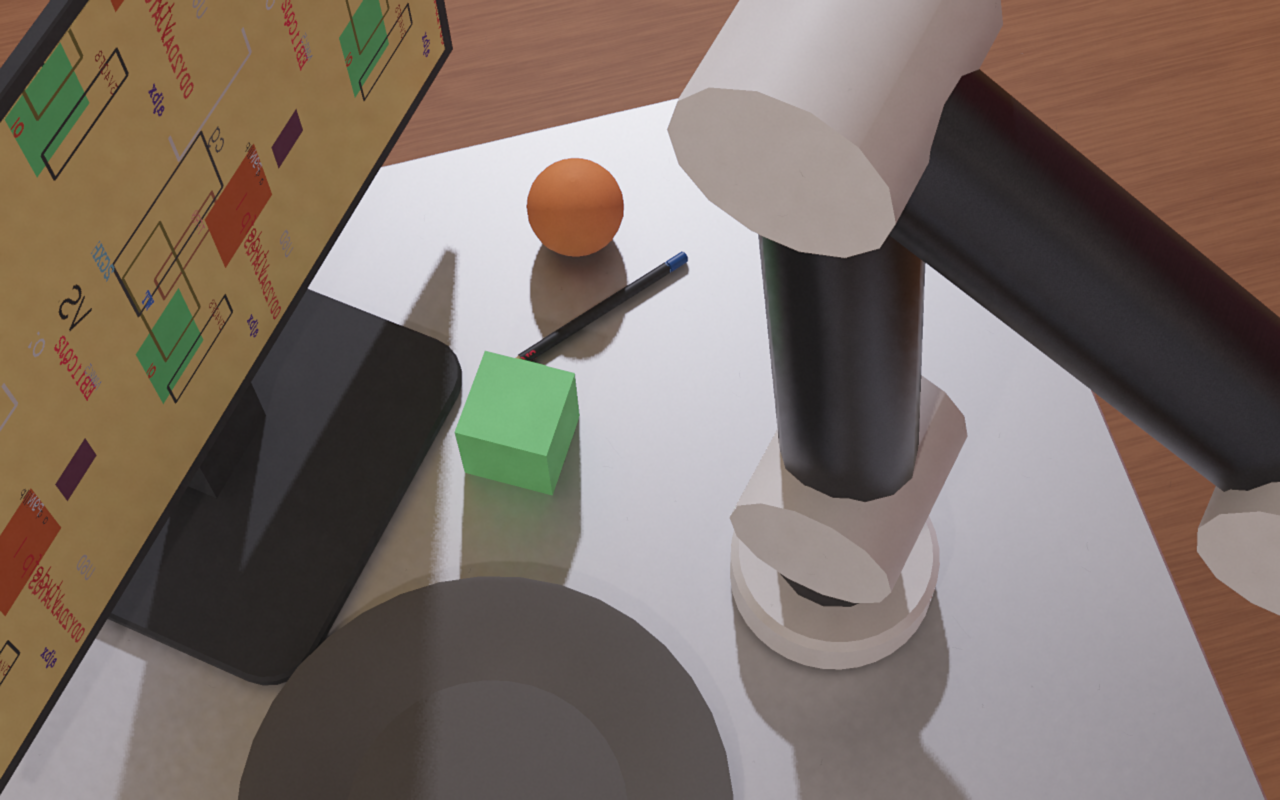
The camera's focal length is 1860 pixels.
- camera-to-block seen at (518, 422) distance (cm): 99.0
- closest to lens, the point at (927, 359) or the monitor seen at (171, 318): monitor seen at (171, 318)
- depth reading for the pen seen at (603, 307) (cm): 107.1
- camera depth of the point at (286, 388) (cm): 104.9
- the point at (83, 140) z distance from camera (cm): 74.0
